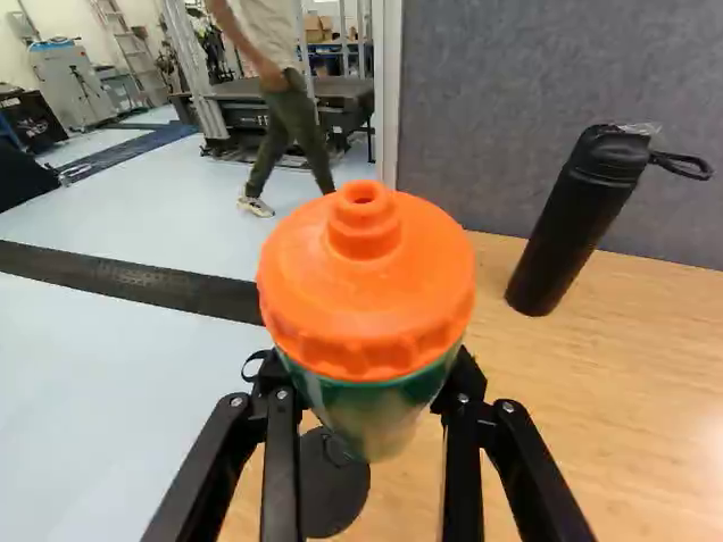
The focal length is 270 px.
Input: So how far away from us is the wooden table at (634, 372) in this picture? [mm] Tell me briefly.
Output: Close to 318 millimeters.
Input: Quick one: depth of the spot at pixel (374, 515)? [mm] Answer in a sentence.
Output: It's roughly 232 millimeters from the lens.
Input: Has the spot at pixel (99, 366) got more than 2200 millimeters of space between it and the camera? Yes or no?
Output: no
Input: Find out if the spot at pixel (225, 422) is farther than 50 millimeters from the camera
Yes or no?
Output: yes
